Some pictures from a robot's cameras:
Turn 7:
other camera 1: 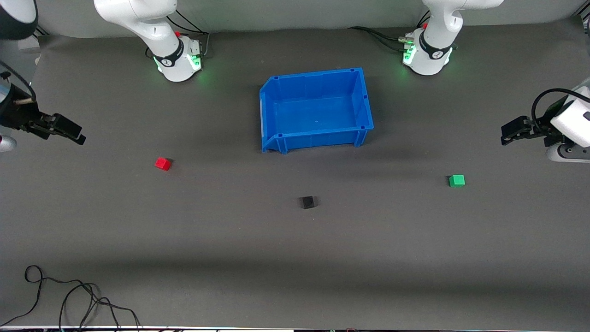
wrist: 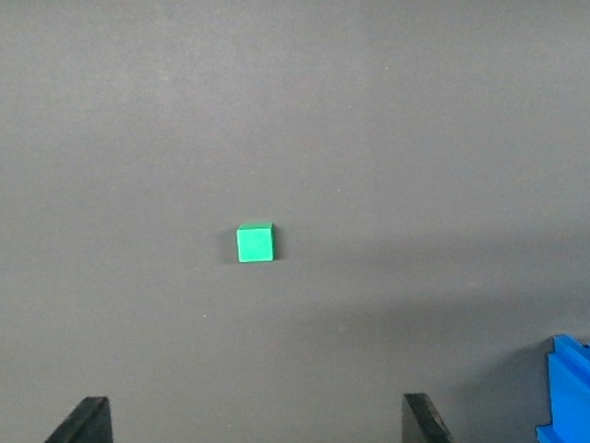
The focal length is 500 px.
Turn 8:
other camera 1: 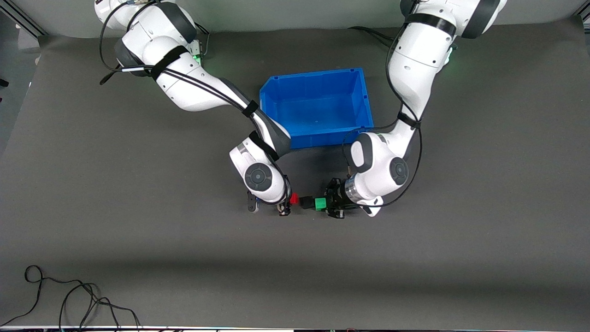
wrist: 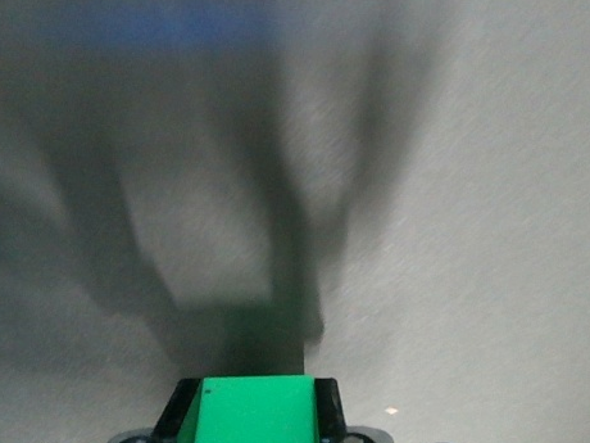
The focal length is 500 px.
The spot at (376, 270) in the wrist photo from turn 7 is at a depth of 0.564 metres.
